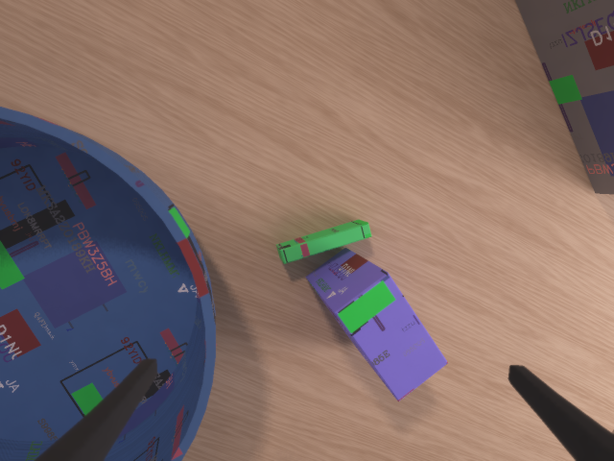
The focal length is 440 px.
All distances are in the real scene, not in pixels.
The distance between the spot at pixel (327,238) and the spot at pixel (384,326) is 73 millimeters.
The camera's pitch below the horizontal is 77°.
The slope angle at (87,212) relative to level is 0°.
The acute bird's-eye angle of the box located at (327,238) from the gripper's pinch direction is 17°.
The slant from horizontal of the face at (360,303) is 0°.
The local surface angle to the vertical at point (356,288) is 0°.
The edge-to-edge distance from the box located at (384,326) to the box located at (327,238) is 7 millimeters.
